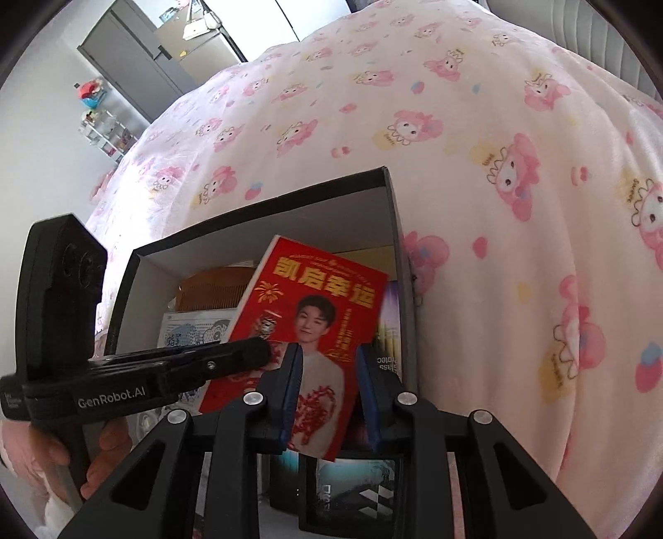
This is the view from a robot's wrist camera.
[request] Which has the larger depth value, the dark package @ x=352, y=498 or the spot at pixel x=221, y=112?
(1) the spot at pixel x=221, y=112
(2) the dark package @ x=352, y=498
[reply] 1
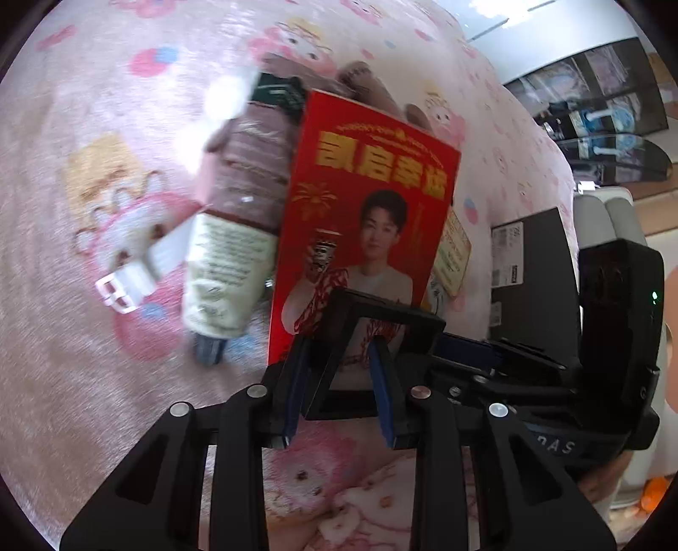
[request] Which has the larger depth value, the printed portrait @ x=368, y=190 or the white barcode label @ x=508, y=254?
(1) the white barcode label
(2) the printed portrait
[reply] 1
